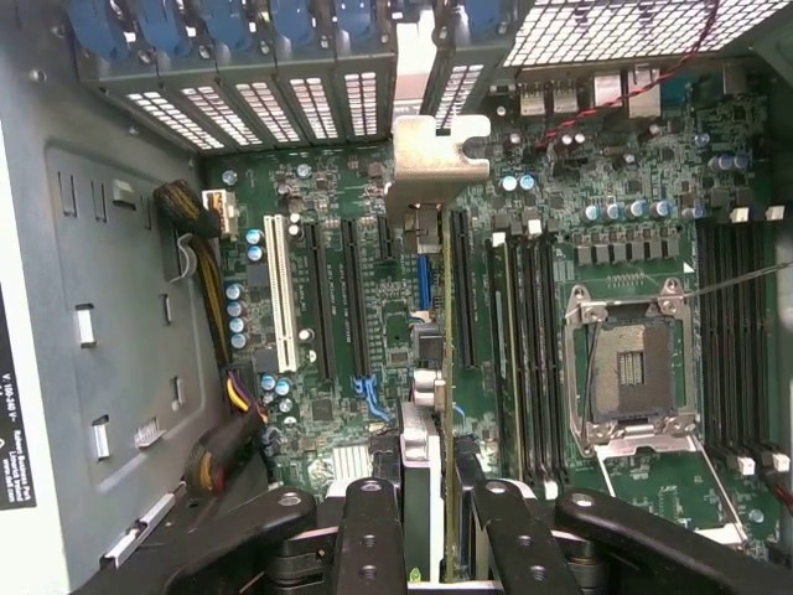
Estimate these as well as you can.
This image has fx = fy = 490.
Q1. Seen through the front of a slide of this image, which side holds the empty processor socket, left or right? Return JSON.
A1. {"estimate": "right"}

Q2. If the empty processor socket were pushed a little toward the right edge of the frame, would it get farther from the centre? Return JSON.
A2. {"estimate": "yes"}

